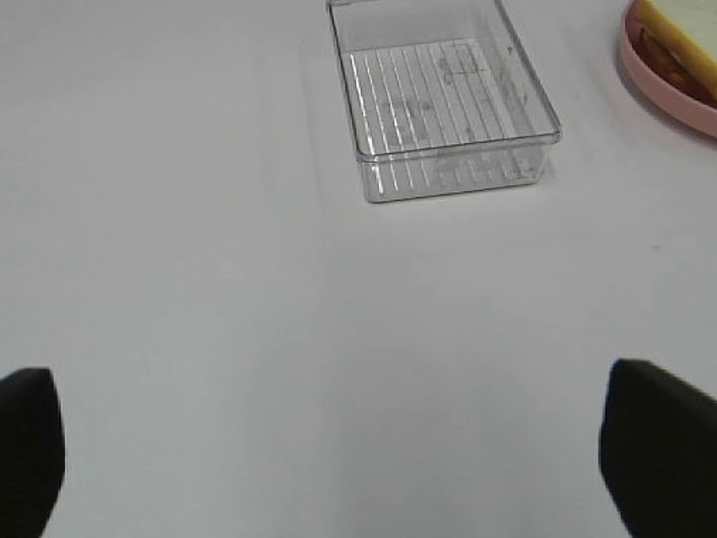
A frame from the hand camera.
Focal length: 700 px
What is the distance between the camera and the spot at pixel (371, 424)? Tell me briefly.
Somewhere near 383 mm.
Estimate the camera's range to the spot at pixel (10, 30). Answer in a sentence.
That's 613 mm.
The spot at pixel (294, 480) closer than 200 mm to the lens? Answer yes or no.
no
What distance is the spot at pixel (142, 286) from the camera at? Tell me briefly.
Depth: 441 mm.
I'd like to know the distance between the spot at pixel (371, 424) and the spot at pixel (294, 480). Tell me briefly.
Just about 50 mm.
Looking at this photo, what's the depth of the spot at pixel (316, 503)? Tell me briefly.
358 mm or so.
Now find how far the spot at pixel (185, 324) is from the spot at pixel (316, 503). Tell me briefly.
Estimated: 134 mm.
